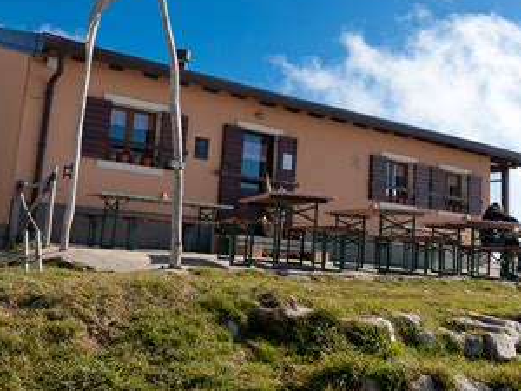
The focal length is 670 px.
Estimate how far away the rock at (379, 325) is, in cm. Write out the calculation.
Edges: (358, 318), (396, 340)
True size ≈ 35.2 cm
Apparent size = √((396 - 358)² + (340 - 318)²) = 44 px
Depth = focal length × true size / apparent size = 670 × 35.2 / 44 = 536.0 cm
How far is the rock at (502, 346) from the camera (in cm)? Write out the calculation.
Edges: (483, 346), (516, 346)
True size ≈ 28.6 cm
Apparent size = 516 - 483 = 33 px
Depth = focal length × true size / apparent size = 670 × 28.6 / 33 = 580.7 cm
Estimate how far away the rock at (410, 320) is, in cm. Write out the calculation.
Edges: (396, 313), (421, 327)
True size ≈ 24.0 cm
Apparent size = √((421 - 396)² + (327 - 313)²) = 29 px
Depth = focal length × true size / apparent size = 670 × 24.0 / 29 = 554.5 cm
